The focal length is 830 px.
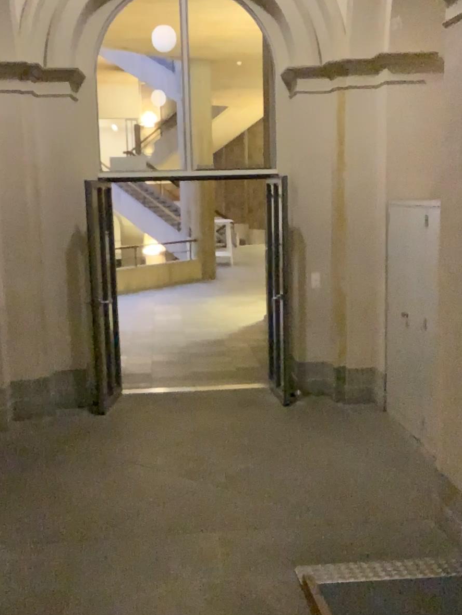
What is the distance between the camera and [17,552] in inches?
184

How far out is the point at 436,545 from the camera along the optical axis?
15.2 ft

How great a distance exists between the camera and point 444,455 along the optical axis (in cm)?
483

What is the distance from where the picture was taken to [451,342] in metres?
4.55

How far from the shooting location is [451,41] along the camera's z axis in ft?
14.1

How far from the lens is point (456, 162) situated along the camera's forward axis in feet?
14.3

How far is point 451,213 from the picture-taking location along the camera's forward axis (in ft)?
14.6

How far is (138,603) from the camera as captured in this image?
4095 millimetres
